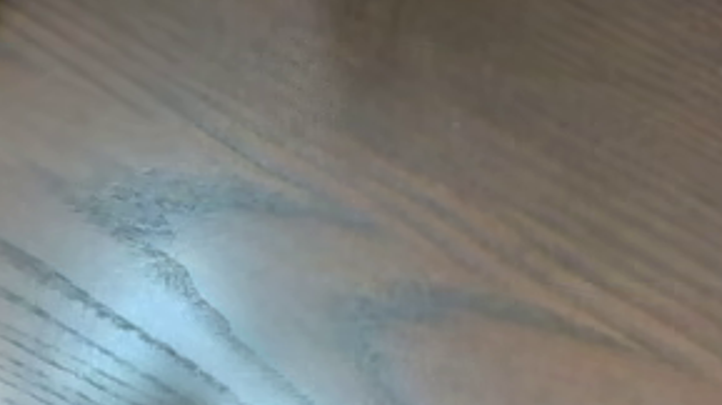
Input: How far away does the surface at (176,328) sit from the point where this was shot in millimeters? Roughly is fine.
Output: 305 mm.
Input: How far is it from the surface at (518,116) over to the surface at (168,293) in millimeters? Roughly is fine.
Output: 143 mm.
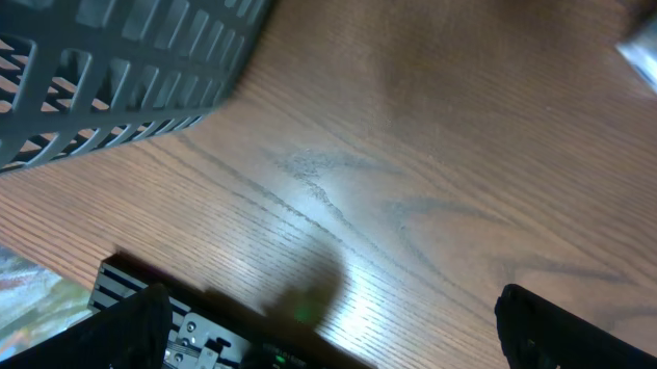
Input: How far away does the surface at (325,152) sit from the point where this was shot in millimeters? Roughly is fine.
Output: 307 mm.
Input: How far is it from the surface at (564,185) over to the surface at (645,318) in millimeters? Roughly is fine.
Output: 141 mm.
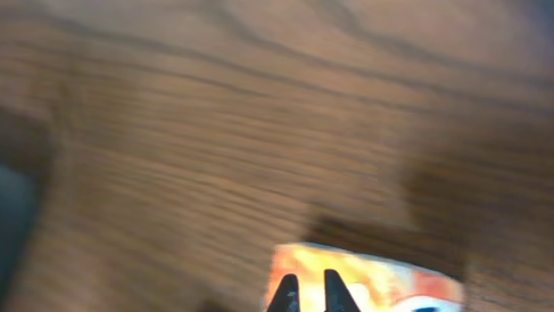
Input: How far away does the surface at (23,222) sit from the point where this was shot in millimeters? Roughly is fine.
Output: 257 mm.
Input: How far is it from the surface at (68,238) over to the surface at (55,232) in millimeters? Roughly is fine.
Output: 15 mm.
